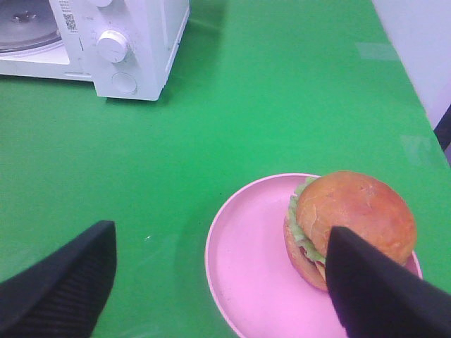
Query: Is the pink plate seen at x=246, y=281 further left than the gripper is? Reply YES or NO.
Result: NO
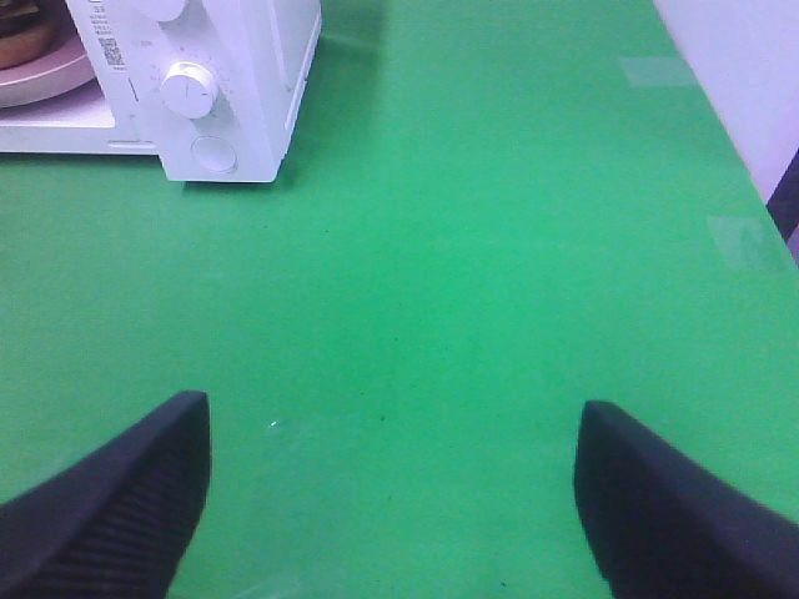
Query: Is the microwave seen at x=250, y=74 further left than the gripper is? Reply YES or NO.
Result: YES
